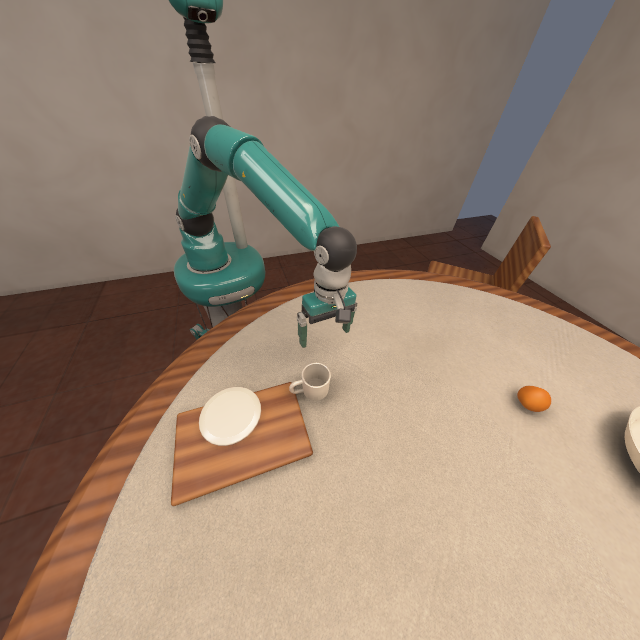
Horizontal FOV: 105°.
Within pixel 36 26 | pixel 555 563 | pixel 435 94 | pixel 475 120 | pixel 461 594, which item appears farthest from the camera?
pixel 475 120

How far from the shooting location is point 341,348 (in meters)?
0.791

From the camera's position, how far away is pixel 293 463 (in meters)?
0.550

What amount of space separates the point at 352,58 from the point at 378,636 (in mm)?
2788

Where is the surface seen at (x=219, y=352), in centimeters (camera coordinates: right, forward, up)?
(-31.7, 76.5, -10.3)

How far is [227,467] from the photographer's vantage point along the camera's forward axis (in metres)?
0.528

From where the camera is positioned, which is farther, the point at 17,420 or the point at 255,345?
the point at 17,420

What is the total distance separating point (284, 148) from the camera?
201.0cm

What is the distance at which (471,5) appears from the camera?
1.792 metres

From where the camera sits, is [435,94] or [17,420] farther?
[435,94]

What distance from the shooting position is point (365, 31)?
1701 millimetres

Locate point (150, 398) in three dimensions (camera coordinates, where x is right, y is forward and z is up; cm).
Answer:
(-46.4, 66.4, -21.5)

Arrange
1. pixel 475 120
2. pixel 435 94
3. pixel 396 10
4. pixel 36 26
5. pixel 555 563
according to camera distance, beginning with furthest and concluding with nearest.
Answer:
pixel 475 120, pixel 435 94, pixel 396 10, pixel 36 26, pixel 555 563

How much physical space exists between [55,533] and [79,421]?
3.964 ft

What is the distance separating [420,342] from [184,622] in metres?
0.813

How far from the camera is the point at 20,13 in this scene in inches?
48.95

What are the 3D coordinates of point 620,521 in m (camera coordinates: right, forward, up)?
(0.612, 0.494, -0.411)

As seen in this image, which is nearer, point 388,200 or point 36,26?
point 36,26

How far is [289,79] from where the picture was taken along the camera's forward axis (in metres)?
1.739

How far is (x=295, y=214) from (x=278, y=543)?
607 mm

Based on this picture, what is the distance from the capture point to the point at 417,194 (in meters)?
2.712

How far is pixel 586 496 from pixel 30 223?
10.528ft

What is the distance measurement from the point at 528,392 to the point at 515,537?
1.091ft
